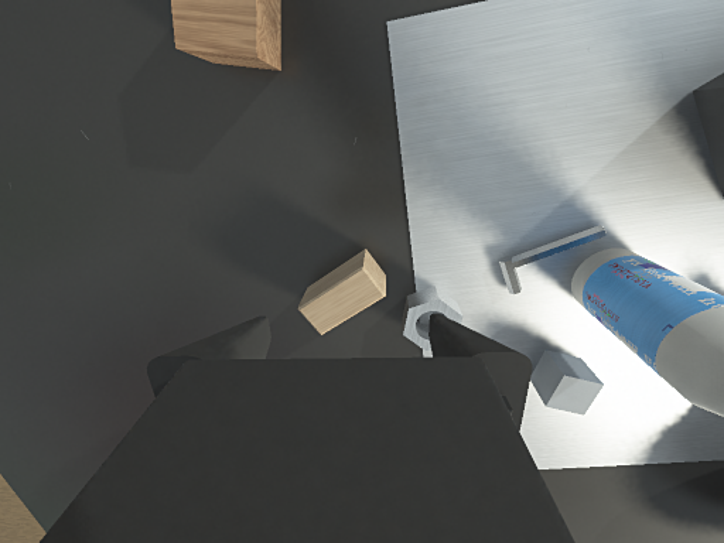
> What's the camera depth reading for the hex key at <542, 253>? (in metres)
It's roughly 0.227 meters from the lens.
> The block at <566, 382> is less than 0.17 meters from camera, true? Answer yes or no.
no
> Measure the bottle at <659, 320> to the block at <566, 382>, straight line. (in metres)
approx 0.091 meters
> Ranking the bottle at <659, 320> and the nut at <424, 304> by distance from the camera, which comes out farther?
I think the nut.
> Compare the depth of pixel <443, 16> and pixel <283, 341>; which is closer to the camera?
The nearer one is pixel <443, 16>.
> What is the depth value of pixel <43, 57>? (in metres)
Roughly 0.207 meters.
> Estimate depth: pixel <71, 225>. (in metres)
The camera is 0.250 meters from pixel <71, 225>.
